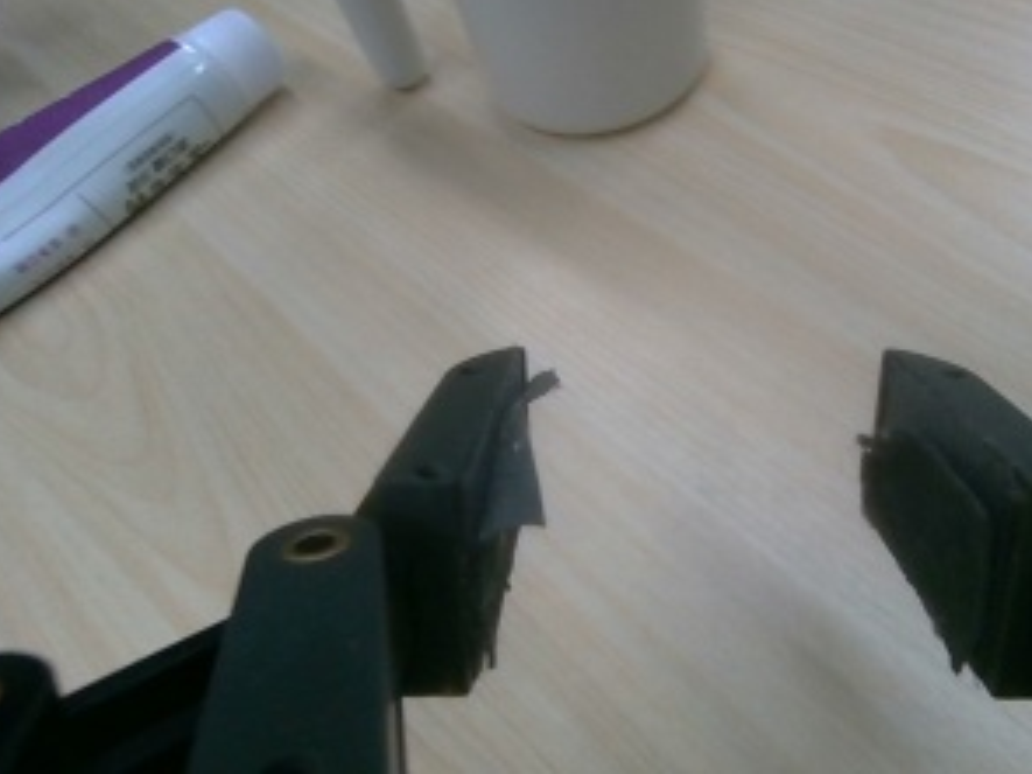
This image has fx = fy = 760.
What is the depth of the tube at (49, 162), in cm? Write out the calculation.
Actual span ≈ 4.1 cm
Edge pixels: (21, 119), (100, 239)
Span in the image = sqrt((100 - 21)^2 + (239 - 119)^2) = 144 px
Depth = focal length * actual span / span in the image = 760 * 4.1 / 144 = 21.6 cm
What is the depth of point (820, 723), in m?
0.131
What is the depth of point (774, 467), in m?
0.158
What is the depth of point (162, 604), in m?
0.162
